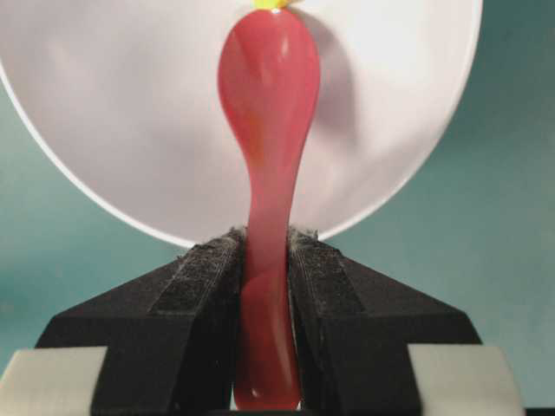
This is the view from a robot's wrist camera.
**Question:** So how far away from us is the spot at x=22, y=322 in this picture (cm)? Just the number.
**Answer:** 35.0

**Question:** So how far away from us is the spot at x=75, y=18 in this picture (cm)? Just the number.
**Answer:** 19.1

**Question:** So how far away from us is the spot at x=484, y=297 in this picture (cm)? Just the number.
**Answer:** 25.6

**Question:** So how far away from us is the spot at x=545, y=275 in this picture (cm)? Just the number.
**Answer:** 24.1

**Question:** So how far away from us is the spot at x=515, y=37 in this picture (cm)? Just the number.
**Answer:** 20.0

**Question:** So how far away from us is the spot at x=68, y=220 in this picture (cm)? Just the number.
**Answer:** 30.0

